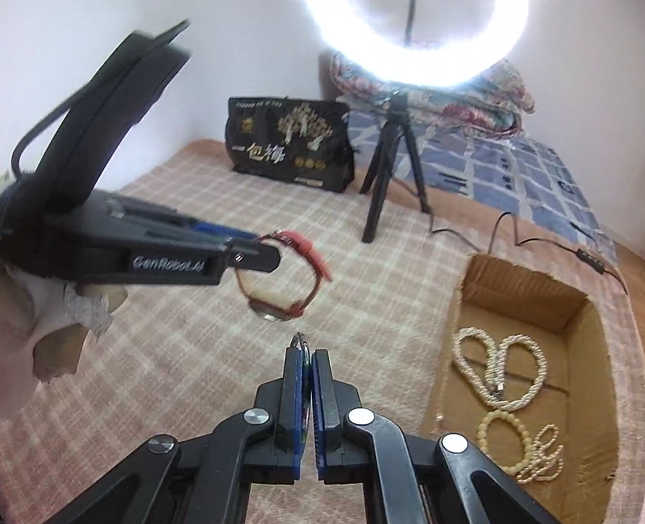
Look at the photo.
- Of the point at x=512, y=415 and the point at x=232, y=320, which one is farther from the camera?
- the point at x=232, y=320
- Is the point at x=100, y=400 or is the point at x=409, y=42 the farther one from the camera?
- the point at x=409, y=42
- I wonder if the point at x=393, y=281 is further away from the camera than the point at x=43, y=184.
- yep
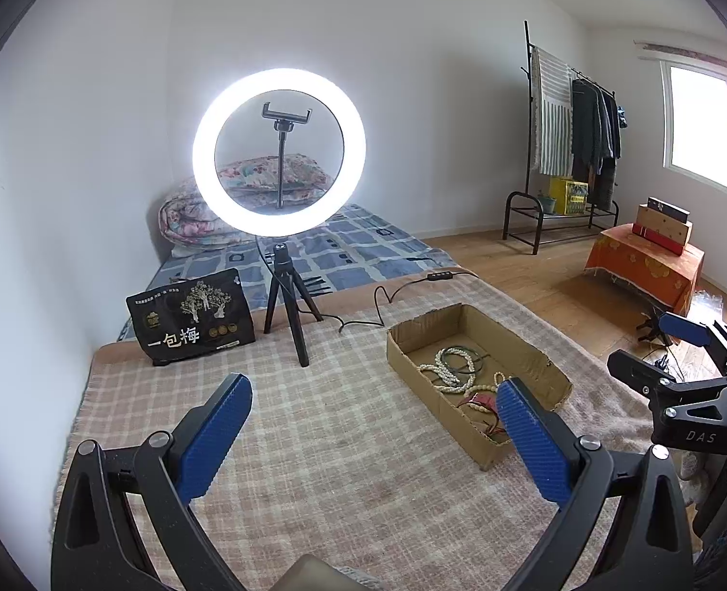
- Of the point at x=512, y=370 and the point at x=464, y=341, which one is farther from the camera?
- the point at x=464, y=341
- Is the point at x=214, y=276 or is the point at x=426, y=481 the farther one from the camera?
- the point at x=214, y=276
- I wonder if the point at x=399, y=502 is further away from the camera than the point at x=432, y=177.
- nope
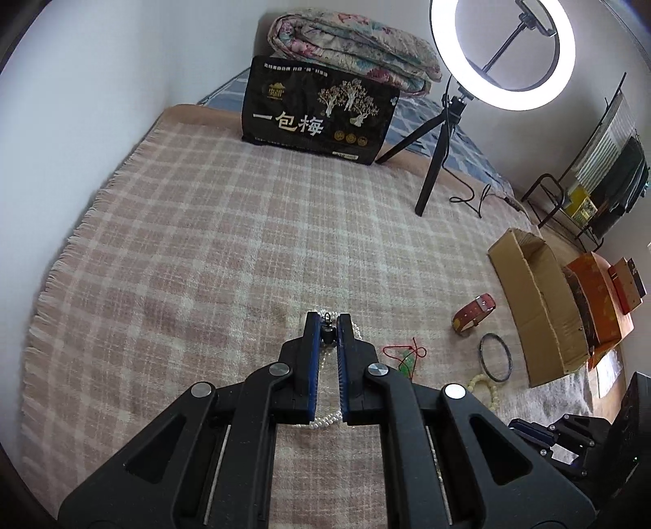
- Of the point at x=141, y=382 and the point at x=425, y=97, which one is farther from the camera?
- the point at x=425, y=97
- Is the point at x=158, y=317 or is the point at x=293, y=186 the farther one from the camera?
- the point at x=293, y=186
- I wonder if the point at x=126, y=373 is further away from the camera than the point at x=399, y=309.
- nope
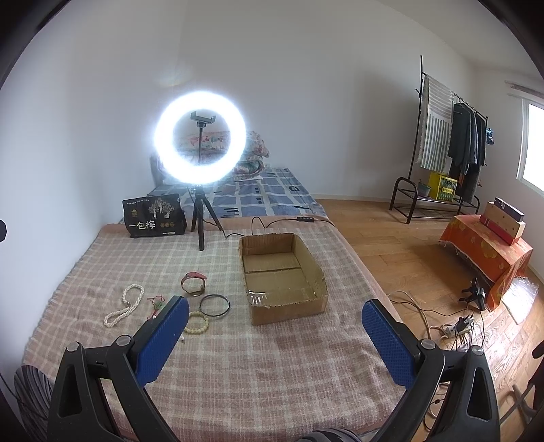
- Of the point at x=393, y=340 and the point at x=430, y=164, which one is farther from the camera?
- the point at x=430, y=164
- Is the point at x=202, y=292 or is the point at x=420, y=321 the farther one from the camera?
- the point at x=420, y=321
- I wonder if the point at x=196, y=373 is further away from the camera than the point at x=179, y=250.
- nope
